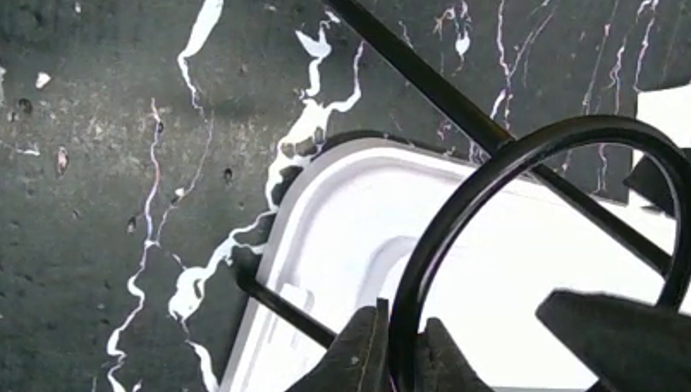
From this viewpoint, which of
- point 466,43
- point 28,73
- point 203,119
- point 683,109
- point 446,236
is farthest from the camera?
point 683,109

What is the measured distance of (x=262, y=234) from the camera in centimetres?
26.5

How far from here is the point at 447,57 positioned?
268mm

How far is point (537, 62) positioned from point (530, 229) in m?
0.069

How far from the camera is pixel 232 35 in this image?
0.234 meters

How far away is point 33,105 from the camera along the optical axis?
0.717 ft

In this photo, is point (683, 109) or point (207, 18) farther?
point (683, 109)

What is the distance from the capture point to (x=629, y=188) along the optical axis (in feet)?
1.083

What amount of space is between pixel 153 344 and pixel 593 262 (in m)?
0.193

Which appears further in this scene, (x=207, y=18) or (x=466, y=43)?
(x=466, y=43)

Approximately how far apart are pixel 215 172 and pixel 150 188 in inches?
0.83

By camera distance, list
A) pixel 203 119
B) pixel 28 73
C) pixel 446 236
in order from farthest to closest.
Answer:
pixel 203 119
pixel 28 73
pixel 446 236

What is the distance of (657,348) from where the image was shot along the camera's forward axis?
13.8 centimetres

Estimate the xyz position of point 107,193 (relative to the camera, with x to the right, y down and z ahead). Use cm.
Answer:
(-7.3, -0.1, 23.7)

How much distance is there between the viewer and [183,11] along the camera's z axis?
225 millimetres

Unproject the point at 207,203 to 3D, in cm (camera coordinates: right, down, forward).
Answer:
(-4.5, 0.3, 25.2)

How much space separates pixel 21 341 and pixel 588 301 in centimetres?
18.0

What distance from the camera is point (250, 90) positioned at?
0.243 m

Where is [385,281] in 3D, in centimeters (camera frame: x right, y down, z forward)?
(1.6, 3.3, 28.8)

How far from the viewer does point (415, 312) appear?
136 millimetres

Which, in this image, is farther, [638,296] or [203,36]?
[638,296]

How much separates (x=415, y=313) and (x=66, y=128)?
13.5cm

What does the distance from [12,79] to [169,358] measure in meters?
0.109
